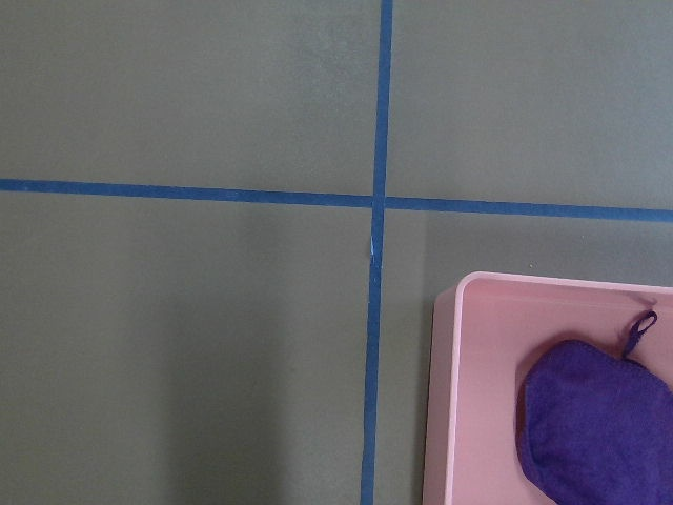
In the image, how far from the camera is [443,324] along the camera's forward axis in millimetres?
339

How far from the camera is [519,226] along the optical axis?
408 mm

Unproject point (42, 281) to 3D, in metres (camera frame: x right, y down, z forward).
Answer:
(-0.240, 0.025, 0.395)

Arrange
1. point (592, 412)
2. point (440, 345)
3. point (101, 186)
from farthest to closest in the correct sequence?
point (101, 186), point (592, 412), point (440, 345)

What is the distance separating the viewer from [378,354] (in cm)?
39.5

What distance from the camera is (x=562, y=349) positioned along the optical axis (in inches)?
15.20

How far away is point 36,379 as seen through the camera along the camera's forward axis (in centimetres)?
38.8

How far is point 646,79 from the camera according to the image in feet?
1.386

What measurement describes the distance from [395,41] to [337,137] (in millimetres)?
100

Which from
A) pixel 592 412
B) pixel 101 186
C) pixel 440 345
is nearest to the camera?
pixel 440 345

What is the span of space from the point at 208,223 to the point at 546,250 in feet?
0.926

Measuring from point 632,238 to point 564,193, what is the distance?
6.9 centimetres

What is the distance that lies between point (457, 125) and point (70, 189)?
0.329 m

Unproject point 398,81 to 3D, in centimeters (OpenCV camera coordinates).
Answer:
(5.2, -14.6, 41.8)

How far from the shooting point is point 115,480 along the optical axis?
1.252 feet

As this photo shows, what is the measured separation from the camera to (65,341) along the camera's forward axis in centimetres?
39.1

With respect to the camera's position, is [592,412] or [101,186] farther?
[101,186]

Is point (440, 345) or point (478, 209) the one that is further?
point (478, 209)

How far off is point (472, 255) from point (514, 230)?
41 millimetres

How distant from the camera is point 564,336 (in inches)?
15.73

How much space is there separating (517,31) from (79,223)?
0.408 meters

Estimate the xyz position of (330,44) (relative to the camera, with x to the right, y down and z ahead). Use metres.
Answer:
(-0.006, -0.178, 0.420)
